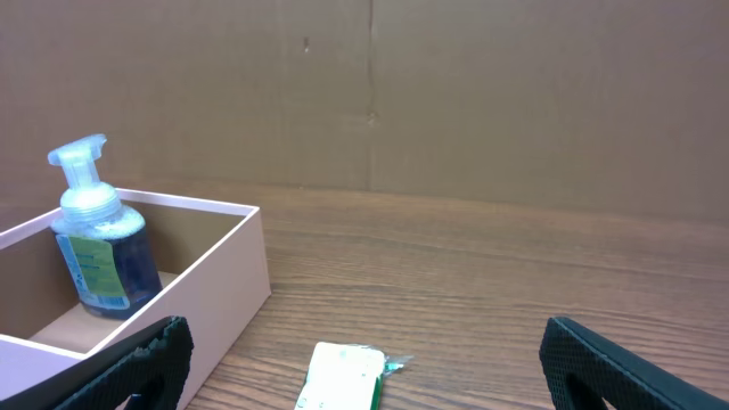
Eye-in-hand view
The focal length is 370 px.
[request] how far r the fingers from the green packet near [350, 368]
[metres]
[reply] 0.207
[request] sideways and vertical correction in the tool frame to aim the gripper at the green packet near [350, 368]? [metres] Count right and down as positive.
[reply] -0.009, 0.159
